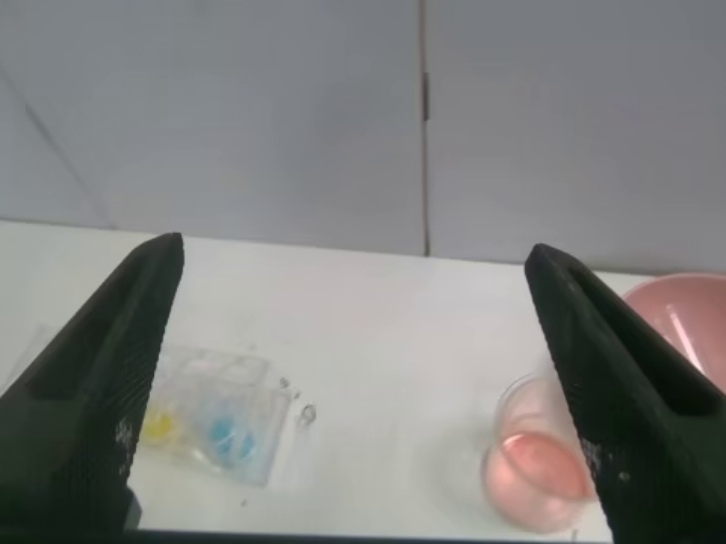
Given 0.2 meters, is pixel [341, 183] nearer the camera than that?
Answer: no
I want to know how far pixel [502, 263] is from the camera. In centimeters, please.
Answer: about 50.8 centimeters
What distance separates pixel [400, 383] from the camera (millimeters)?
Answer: about 441 millimeters
